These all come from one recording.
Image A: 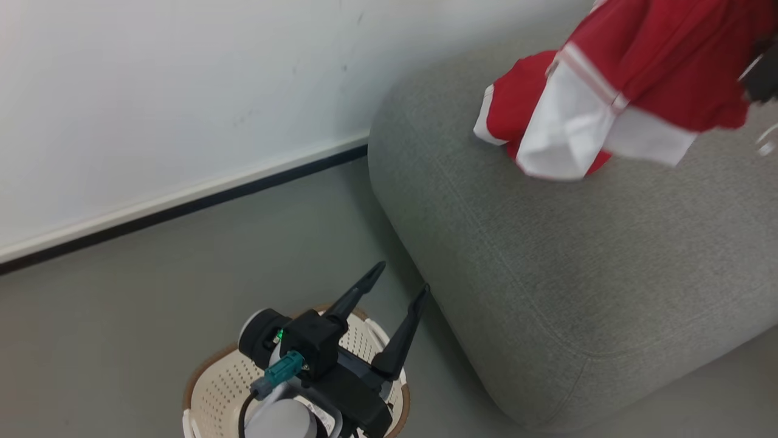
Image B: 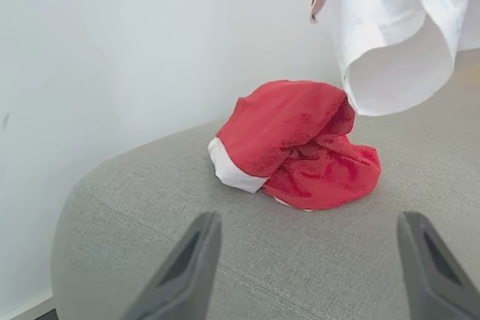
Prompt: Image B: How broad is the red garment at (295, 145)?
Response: Around 12.2 cm, I'd say.

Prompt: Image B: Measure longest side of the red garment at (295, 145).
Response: It measures roughly 17.8 cm.

